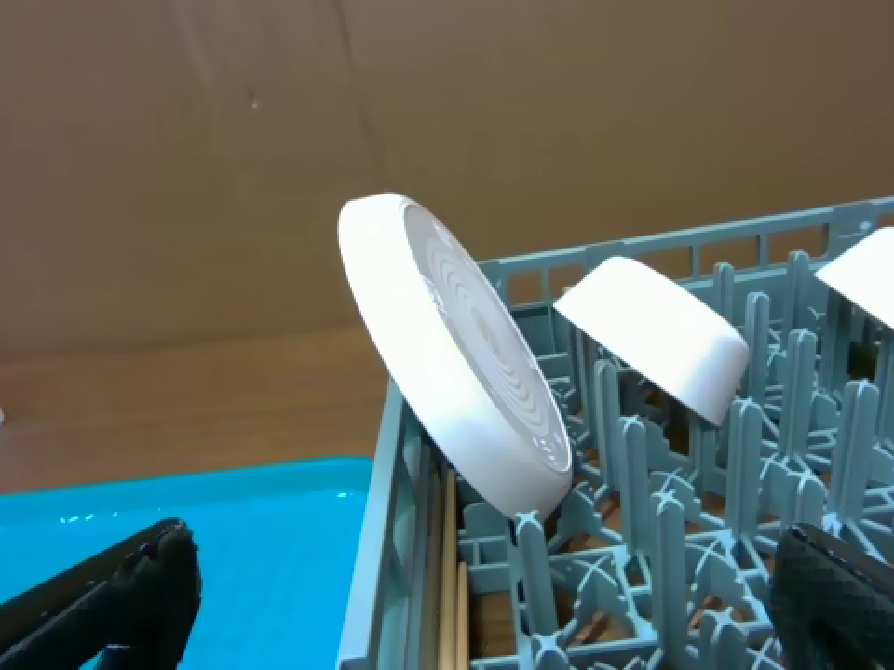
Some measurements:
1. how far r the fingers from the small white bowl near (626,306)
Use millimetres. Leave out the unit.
238
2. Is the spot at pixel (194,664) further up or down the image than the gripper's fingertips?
down
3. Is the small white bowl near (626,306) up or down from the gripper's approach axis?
down
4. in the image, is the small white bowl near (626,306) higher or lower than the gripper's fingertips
higher
